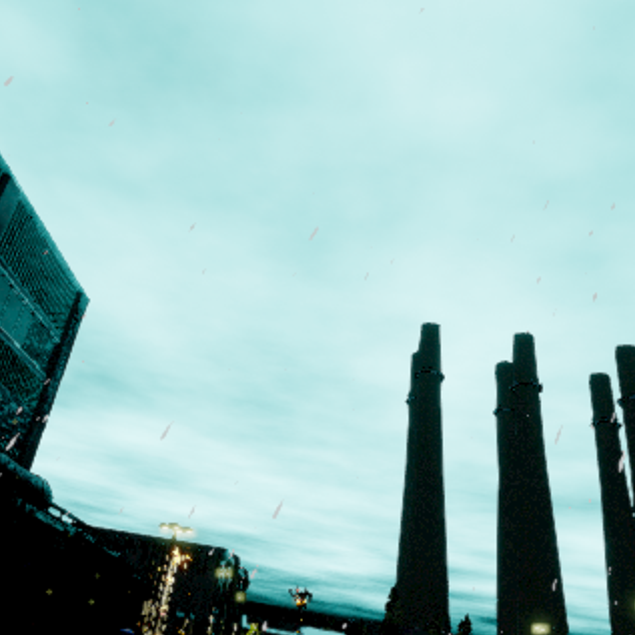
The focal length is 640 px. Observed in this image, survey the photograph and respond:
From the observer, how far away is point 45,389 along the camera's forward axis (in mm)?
25240

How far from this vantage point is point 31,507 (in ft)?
47.1

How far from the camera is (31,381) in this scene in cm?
2420

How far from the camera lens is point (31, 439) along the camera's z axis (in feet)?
80.3

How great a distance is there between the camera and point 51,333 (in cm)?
2536

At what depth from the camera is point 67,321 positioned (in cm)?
2659

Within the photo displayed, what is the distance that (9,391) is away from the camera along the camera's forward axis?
890 inches

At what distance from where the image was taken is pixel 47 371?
25.6 metres

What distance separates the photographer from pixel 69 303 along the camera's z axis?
2656 cm
